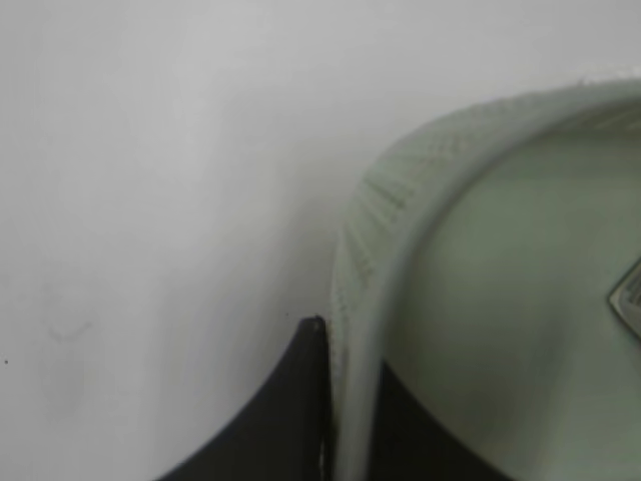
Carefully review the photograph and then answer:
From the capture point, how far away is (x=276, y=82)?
0.616 ft

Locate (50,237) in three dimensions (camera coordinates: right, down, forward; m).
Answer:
(-0.102, 0.005, 0.188)

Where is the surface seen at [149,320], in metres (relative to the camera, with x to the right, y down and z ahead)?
(-0.068, 0.038, 0.197)

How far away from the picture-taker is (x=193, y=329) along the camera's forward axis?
0.654 feet

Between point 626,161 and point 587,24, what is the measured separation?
0.191ft

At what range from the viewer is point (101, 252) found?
0.19 meters

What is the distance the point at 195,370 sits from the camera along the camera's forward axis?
0.662 feet

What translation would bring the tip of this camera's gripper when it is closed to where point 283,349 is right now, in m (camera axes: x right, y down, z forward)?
(-0.017, 0.020, 0.084)

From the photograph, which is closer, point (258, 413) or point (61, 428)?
point (258, 413)

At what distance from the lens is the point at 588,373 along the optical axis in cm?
19.1

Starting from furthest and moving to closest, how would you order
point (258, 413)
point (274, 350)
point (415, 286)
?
point (274, 350) → point (415, 286) → point (258, 413)

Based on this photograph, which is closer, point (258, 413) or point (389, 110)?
point (258, 413)

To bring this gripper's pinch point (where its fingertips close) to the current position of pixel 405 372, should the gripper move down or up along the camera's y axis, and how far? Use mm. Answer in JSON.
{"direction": "down", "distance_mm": 22}

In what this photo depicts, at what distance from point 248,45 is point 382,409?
0.482ft

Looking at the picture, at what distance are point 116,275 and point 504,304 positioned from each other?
0.15 metres

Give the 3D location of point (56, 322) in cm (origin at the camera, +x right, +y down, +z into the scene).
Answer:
(-10.3, 3.8, 19.3)

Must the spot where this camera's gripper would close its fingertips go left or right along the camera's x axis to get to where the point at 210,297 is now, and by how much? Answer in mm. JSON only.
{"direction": "left", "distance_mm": 46}

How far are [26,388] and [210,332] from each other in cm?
7.5

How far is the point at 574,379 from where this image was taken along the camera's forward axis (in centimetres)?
19.0

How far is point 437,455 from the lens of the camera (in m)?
0.07

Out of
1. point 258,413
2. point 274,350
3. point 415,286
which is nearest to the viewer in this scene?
point 258,413

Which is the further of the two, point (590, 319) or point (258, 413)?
point (590, 319)

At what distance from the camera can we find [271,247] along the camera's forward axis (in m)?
0.20

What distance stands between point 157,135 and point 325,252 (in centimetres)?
7.9

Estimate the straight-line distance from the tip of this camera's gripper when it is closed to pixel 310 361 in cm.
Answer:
2.6

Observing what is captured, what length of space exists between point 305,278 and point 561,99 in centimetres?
12.3

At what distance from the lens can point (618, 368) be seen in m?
0.19
